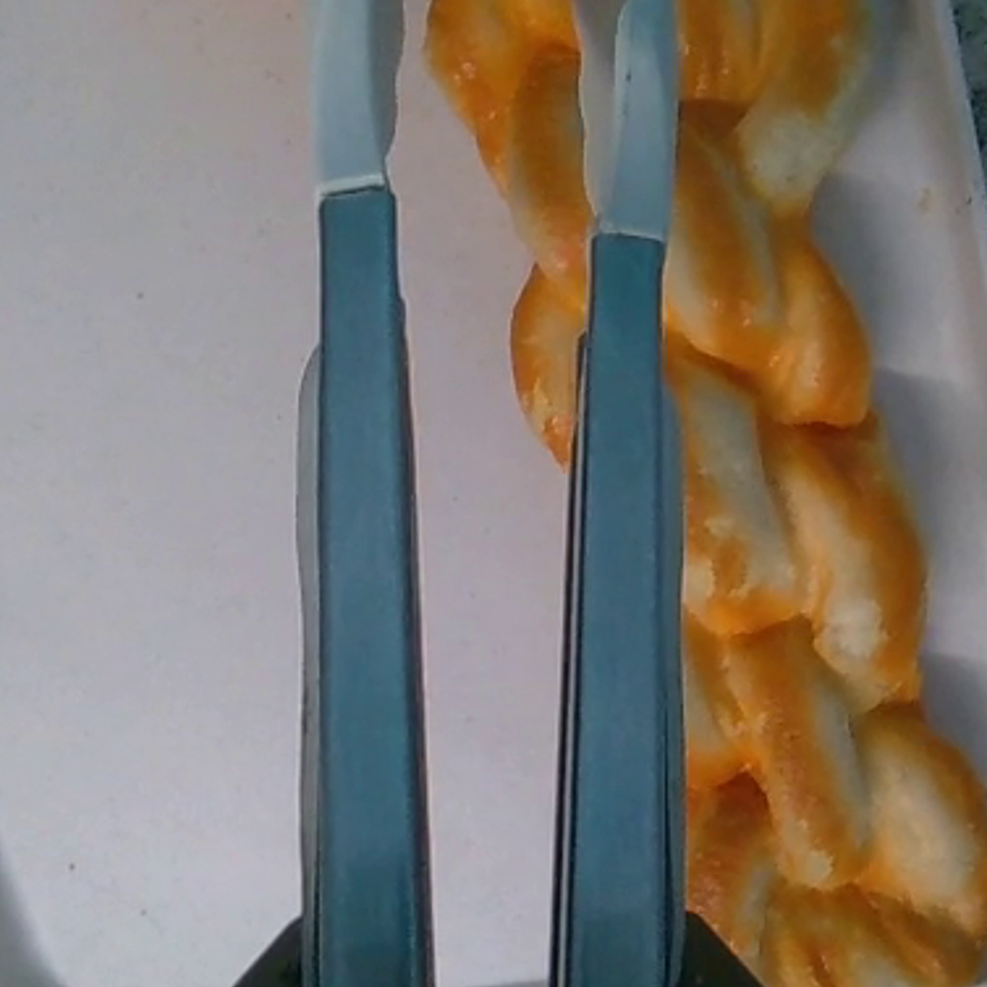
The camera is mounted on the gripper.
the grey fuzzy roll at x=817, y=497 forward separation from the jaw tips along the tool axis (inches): no grey fuzzy roll in view
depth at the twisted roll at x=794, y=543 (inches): 7.2
